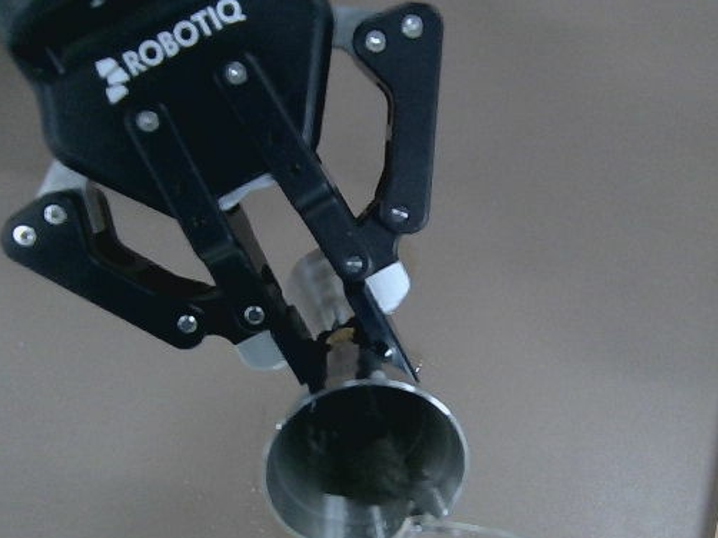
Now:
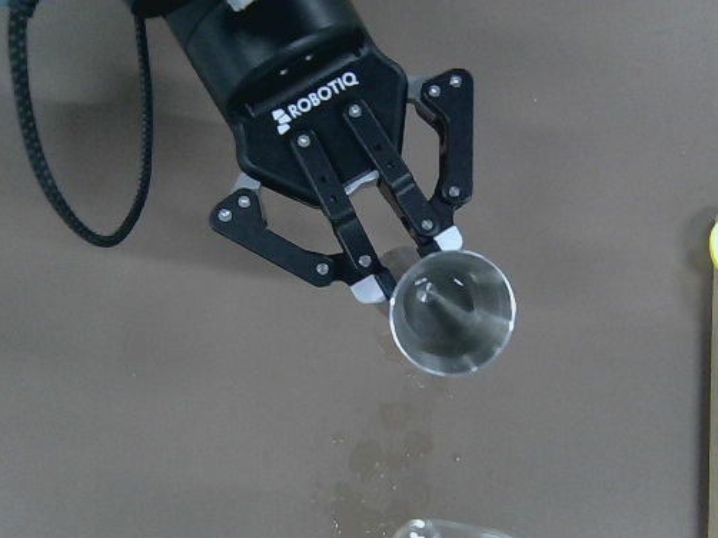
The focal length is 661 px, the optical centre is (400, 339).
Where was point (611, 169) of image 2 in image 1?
[660, 91]
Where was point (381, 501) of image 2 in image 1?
hidden
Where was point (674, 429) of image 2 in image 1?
[689, 438]
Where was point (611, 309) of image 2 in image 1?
[634, 285]
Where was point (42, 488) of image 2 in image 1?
out of view
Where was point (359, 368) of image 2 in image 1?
hidden
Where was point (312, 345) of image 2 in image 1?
hidden
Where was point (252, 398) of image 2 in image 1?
[174, 379]
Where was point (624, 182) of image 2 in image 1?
[675, 111]
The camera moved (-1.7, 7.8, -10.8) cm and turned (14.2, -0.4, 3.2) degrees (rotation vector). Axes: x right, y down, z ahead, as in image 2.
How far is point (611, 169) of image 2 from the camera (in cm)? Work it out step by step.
In image 1: (660, 91)
Lens distortion: small
Without the rotation = (660, 91) rotated by (-14.2, 0.4, -3.2) degrees = (640, 252)
Disparity in y = 252 - 169 = 83 px
Pixels from centre = 252 - 339 = -87 px
Depth = (focal length * move down - pixels from centre * move ahead) / disparity = (661 * 7.8 - (-87) * (-10.8)) / 83 = (5155.8 - 939.6) / 83 = 4216.2 / 83 = 50.8 cm
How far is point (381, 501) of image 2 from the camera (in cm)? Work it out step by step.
In image 1: hidden, so can't triangulate
Depth ~ 45.2 cm
